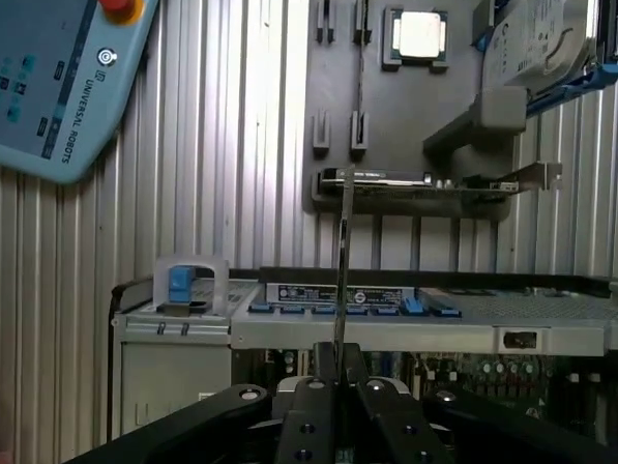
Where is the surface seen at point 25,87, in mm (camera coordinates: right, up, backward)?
(-260, 132, -369)

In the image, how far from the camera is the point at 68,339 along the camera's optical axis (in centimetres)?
40.2

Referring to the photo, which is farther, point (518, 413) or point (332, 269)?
point (332, 269)

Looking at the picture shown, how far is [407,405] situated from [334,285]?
0.30 metres

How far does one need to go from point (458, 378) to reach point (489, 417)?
0.33 meters

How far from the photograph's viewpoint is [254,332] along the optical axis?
24.1 centimetres

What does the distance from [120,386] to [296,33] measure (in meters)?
0.35

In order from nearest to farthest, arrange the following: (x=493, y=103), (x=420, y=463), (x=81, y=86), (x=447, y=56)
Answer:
(x=420, y=463)
(x=493, y=103)
(x=81, y=86)
(x=447, y=56)

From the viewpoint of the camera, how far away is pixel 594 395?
1.293 feet

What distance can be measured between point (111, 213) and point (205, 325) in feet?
0.74

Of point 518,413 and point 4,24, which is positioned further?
point 4,24

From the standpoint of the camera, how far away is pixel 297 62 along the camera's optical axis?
40.9cm

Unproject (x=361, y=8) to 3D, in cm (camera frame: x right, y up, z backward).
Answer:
(4.9, 20.7, -38.0)

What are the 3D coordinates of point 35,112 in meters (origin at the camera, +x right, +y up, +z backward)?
(-0.251, 0.110, -0.369)

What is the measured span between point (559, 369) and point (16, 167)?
1.804 feet

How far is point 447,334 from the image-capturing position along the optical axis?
24.2 cm

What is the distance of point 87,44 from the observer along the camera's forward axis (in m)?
0.37

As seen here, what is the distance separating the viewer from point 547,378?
0.39 meters

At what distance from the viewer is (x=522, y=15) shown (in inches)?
13.12

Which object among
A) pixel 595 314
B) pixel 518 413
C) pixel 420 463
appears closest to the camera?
pixel 420 463

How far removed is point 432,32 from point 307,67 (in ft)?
0.40

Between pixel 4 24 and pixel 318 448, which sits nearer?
pixel 318 448

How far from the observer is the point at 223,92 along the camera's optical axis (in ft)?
1.34
